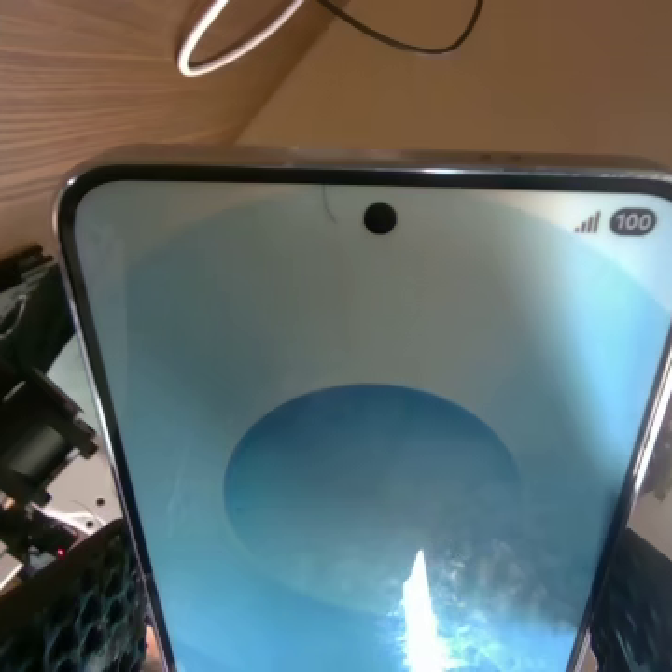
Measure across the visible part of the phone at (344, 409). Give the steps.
True size ≈ 6.9 cm
Edge pixels: (98, 409), (663, 409)
Apparent size = 663 - 98 = 565 px
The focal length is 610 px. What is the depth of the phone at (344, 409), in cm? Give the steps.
Distance = focal length × true size / apparent size = 610 × 6.9 / 565 = 7.4 cm
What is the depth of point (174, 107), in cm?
57.6
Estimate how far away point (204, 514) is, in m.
0.081
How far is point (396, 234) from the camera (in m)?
0.064
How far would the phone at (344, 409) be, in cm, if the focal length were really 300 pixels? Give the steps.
Distance = focal length × true size / apparent size = 300 × 6.9 / 565 = 3.7 cm
